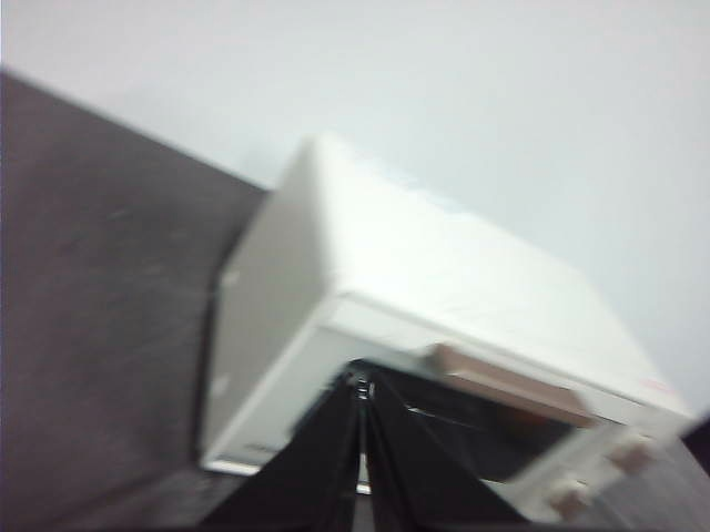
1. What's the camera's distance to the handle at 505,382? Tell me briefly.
Roughly 30.7 cm.
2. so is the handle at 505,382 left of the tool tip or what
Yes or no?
no
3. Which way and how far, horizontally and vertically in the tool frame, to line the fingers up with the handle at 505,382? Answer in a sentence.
Go 8.5 cm right and 10.3 cm down.
